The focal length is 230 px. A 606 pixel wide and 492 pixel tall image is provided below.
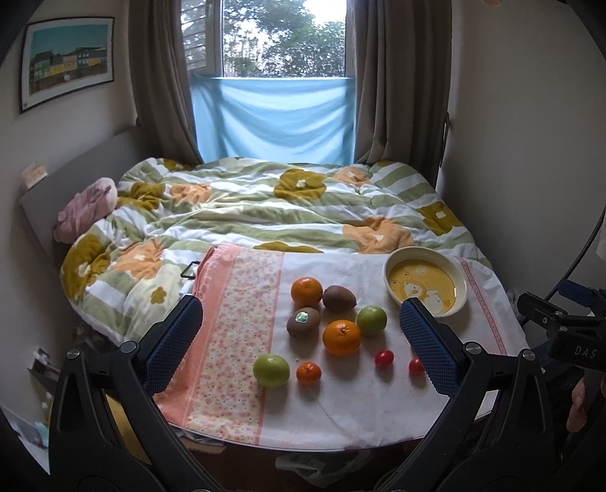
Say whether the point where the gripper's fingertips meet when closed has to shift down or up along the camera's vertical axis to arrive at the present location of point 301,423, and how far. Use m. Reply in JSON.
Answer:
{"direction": "down", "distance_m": 0.231}

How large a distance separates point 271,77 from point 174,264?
4.267 ft

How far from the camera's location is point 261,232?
2.936 feet

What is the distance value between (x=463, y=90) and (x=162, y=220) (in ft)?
5.861

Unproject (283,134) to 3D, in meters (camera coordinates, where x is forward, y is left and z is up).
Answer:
(1.511, 0.129, 0.672)

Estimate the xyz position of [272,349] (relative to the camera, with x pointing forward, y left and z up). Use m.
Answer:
(0.342, 0.048, -0.192)

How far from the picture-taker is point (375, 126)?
46.31 inches

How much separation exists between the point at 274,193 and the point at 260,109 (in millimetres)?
746

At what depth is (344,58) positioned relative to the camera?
1207 millimetres

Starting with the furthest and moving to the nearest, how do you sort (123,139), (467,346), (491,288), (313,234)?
(123,139), (313,234), (491,288), (467,346)

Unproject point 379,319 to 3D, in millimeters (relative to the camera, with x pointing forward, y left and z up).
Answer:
(341, -124, -141)

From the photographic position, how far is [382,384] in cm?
28.5

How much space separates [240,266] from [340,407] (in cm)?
34.9

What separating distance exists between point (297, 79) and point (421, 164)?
39.74 inches

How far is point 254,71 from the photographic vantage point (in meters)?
1.273

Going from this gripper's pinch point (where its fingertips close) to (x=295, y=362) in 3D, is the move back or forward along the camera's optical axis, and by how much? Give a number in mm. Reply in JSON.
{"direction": "forward", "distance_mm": 194}

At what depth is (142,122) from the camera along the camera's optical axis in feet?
4.034

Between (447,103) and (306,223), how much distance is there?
47.09 inches

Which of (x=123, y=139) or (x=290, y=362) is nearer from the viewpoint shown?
(x=290, y=362)

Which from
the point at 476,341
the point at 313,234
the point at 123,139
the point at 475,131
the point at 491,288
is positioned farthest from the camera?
the point at 123,139

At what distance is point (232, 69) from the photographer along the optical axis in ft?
4.121

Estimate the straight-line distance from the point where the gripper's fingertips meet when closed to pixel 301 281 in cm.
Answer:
28.2

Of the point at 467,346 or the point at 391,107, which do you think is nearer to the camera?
the point at 467,346

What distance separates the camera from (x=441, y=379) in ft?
0.203

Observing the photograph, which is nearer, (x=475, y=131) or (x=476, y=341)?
(x=476, y=341)

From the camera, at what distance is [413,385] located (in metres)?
0.275

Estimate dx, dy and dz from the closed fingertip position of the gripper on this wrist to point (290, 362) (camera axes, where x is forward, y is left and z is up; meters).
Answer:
(0.193, 0.018, -0.170)
